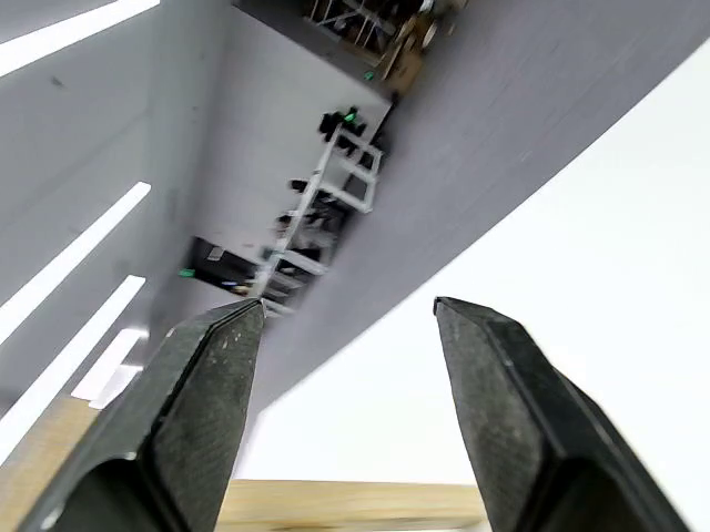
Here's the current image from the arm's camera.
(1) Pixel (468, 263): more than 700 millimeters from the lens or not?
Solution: nope
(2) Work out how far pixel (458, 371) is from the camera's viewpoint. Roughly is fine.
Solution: 84 millimeters
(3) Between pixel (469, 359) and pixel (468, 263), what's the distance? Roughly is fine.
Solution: 335 millimeters
